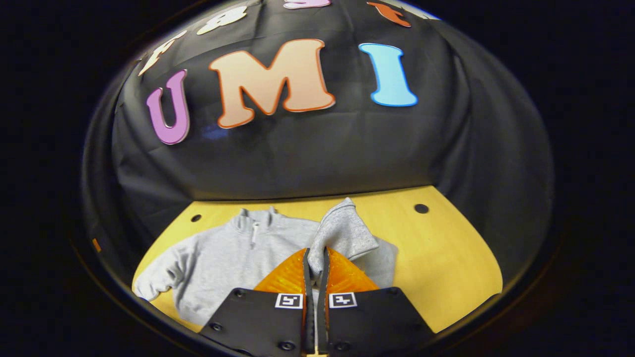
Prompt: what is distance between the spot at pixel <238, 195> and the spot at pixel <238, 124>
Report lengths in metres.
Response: 0.304 metres

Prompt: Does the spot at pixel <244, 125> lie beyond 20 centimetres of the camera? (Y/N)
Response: Y

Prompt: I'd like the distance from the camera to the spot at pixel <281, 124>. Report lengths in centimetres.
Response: 45.3 centimetres

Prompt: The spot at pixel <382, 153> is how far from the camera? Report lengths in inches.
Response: 20.1 inches

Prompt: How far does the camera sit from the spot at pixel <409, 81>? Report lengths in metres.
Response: 0.375 metres

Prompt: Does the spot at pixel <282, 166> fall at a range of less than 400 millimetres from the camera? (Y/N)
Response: N

